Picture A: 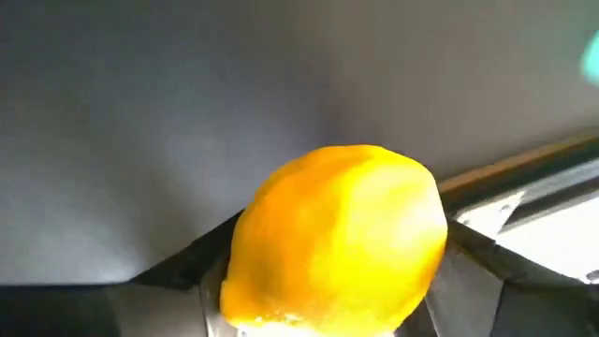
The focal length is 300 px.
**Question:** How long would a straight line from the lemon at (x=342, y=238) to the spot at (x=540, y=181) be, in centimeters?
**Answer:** 20.4 centimeters.

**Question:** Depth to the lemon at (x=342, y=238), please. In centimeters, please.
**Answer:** 7.0 centimeters.

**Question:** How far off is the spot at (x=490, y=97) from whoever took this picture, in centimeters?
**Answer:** 15.7 centimeters.

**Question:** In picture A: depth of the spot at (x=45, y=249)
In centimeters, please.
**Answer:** 14.0 centimeters.

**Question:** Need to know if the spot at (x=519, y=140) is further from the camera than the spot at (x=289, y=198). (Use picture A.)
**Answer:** Yes.

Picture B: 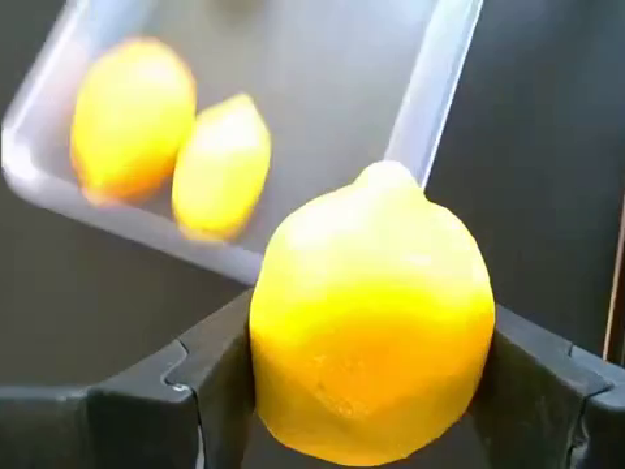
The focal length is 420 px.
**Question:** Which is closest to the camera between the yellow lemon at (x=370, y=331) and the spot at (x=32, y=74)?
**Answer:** The yellow lemon at (x=370, y=331).

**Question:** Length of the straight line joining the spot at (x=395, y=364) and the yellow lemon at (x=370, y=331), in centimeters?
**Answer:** 0.8 centimeters.

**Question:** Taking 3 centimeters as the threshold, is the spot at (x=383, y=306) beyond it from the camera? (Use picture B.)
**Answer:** Yes.

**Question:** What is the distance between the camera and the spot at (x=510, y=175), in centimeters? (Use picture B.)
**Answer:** 30.7 centimeters.

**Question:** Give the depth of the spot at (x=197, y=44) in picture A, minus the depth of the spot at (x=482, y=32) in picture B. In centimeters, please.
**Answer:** -21.3 centimeters.

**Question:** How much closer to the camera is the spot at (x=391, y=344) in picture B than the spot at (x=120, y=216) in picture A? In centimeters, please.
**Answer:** 6.4 centimeters.

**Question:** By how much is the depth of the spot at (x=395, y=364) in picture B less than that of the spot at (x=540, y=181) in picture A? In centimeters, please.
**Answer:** 12.7 centimeters.

